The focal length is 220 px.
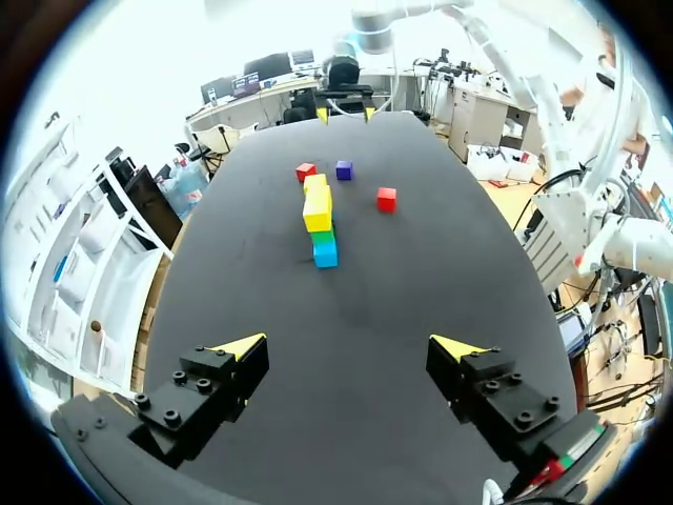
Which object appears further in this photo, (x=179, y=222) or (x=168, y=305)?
(x=179, y=222)

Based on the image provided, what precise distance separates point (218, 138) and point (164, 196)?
0.705 metres

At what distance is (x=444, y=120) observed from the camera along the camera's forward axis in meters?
2.022

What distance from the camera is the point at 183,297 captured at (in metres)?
0.307

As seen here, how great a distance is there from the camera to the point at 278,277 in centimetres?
31.9

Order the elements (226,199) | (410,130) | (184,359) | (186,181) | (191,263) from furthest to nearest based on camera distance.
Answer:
(186,181), (410,130), (226,199), (191,263), (184,359)

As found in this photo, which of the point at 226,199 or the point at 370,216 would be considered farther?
the point at 226,199

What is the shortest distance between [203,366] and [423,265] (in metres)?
0.299

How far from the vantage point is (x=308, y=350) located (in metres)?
0.254

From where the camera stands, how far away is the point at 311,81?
1.757 m

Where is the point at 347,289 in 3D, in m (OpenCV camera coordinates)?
(0.001, 0.044, 0.299)

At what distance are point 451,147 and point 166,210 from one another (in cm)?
286.1

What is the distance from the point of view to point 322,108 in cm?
40.6

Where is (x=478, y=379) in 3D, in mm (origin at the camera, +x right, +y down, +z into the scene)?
(53, 49, 67)

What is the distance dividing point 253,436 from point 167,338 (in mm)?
219

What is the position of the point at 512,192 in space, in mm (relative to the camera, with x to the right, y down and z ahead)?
(1560, -616, 1591)

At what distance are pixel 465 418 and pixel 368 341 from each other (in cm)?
19.4

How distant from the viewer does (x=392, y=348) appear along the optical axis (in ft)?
0.812

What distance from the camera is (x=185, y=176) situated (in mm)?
1523

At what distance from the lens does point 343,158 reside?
0.510 metres

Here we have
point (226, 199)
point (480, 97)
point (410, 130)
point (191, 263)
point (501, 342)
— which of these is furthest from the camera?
point (480, 97)

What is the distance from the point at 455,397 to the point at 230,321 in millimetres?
300

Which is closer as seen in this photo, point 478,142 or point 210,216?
point 210,216
